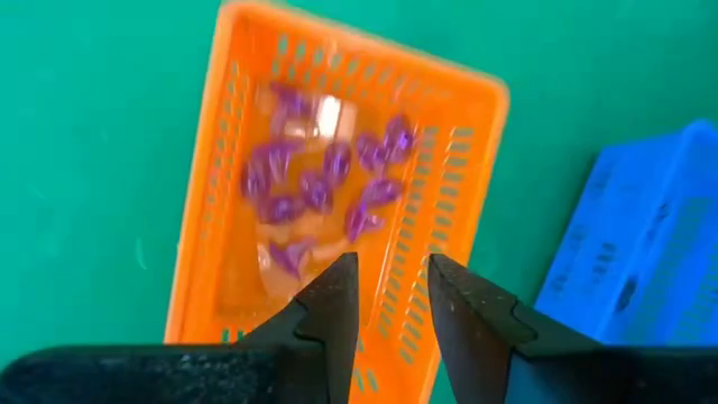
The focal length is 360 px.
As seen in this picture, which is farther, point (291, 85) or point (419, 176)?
point (419, 176)

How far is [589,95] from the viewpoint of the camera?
0.23m

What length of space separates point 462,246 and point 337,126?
85 mm

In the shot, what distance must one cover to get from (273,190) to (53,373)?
0.483ft

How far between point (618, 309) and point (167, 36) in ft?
1.08

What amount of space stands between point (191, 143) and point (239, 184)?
0.096 feet

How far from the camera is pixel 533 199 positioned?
233 mm

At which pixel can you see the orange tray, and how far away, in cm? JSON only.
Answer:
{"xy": [202, 225], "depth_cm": 12.9}

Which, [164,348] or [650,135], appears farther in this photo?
[650,135]

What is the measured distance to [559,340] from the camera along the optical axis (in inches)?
2.32

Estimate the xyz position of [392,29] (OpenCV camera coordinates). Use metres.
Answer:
(0.015, -0.091, 0.187)

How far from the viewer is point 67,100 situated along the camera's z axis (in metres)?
0.15

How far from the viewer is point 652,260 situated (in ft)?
0.87

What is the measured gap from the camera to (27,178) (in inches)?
6.05

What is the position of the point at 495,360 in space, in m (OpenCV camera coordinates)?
(0.024, 0.028, 0.065)

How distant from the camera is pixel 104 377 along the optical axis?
0.116 feet

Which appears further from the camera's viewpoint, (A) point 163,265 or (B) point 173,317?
(A) point 163,265

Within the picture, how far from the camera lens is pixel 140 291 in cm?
17.5
